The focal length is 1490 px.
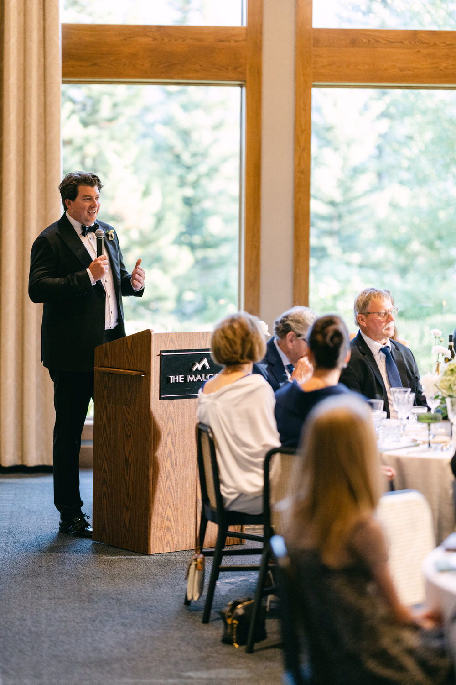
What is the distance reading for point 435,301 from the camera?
12.2 meters

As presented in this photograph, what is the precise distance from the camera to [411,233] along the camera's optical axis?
12234mm

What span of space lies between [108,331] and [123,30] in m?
3.67

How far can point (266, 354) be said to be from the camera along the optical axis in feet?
26.1

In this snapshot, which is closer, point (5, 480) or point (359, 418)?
point (359, 418)

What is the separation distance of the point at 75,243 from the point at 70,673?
12.3 feet

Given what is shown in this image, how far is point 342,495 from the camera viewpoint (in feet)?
10.4

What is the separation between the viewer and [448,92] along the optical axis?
1198 centimetres

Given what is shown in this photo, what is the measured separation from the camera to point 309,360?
217 inches

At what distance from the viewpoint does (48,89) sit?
11.2 metres

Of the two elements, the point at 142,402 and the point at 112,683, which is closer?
the point at 112,683

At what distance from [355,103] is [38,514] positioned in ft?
15.0

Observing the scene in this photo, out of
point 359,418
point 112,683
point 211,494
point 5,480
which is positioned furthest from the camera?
point 5,480

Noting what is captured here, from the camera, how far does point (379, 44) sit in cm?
1159

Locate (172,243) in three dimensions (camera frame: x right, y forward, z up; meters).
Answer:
(-0.46, 12.29, 0.82)

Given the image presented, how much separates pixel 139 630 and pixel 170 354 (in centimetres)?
198

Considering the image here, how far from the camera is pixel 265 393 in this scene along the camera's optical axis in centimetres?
583

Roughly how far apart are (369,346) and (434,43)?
4.44 m

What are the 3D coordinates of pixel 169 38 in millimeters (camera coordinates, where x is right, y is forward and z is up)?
(-450, 11484, 2333)

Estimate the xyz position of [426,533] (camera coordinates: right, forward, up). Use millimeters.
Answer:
(573, 4312, -550)

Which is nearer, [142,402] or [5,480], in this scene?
[142,402]

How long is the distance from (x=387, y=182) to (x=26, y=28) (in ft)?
10.4

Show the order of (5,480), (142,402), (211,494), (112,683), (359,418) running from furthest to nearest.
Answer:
(5,480) > (142,402) > (211,494) > (112,683) > (359,418)
